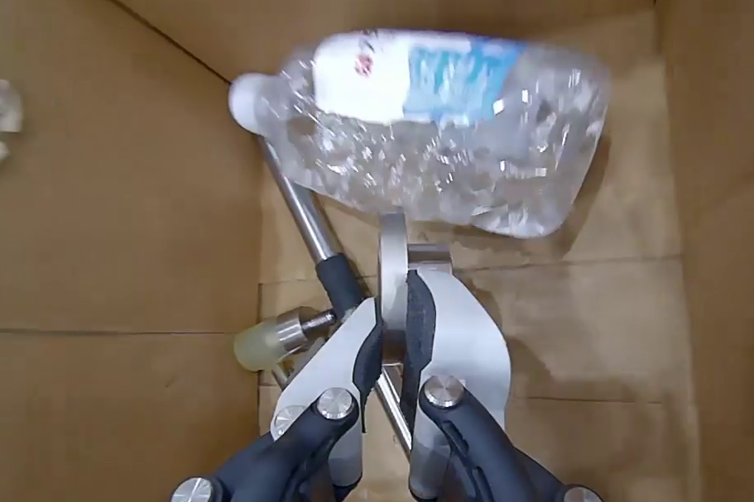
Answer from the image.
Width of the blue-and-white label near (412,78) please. 0.034 m
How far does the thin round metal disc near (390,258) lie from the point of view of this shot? 0.121 m
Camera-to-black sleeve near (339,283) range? 0.204 m
